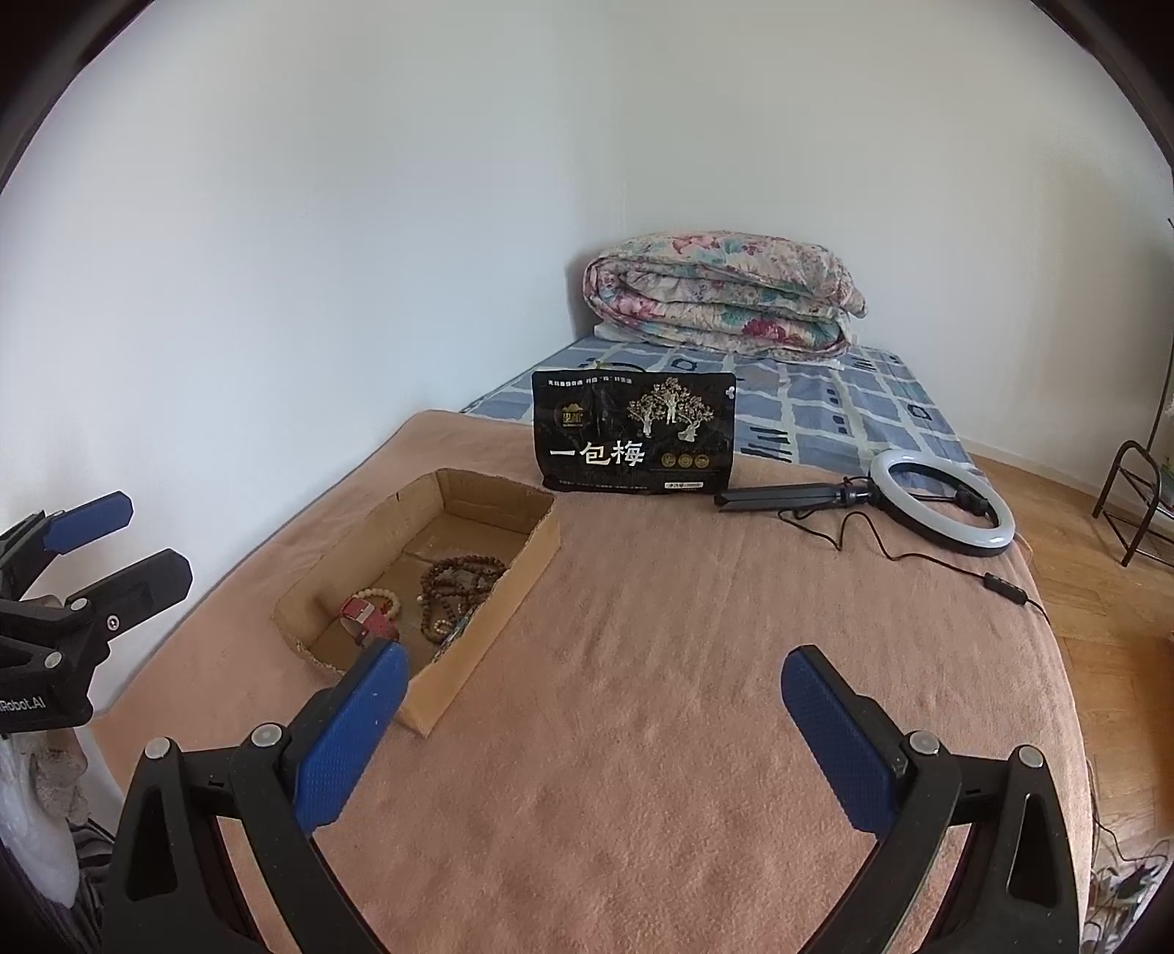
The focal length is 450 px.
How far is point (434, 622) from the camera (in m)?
0.385
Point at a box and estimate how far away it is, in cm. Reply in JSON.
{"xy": [450, 511], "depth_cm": 51.8}
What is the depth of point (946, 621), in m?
0.346
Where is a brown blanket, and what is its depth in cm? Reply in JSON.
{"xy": [617, 787], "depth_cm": 26.3}
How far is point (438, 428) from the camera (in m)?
0.707
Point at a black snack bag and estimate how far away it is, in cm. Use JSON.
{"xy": [629, 432], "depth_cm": 52.2}
